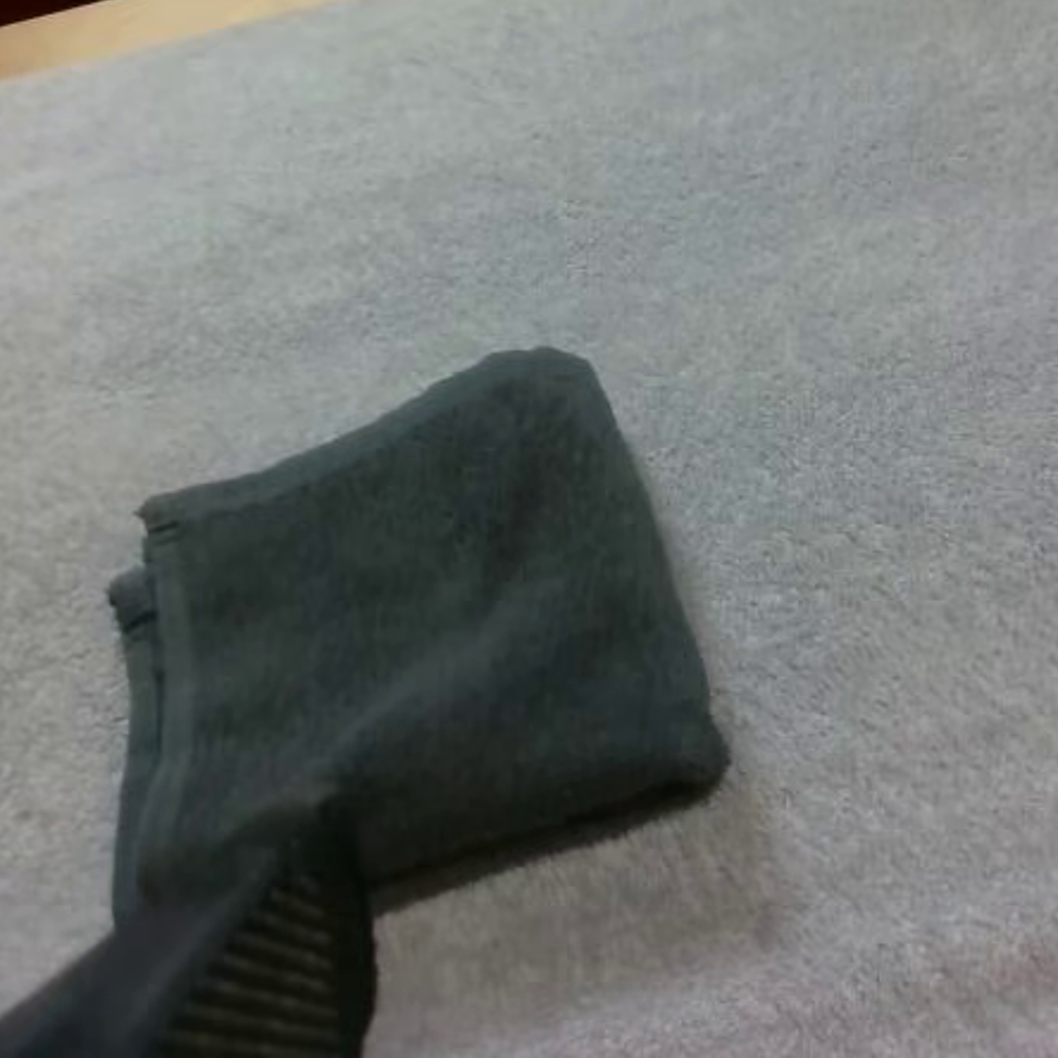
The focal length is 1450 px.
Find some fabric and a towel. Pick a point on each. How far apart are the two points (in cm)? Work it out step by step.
Fabric: at (985, 253), depth ~ 45.0 cm
Towel: at (413, 627), depth ~ 34.5 cm
Difference across the image ~ 18.9 cm
Depth difference = 45.0 - 34.5 = 10.5 cm
Total distance = sqrt(difference across the image**2 + depth difference**2) = sqrt(18.9**2 + 10.5**2) = 21.6 cm
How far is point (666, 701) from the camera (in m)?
0.330
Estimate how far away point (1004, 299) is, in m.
0.437
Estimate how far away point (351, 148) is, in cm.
52.0
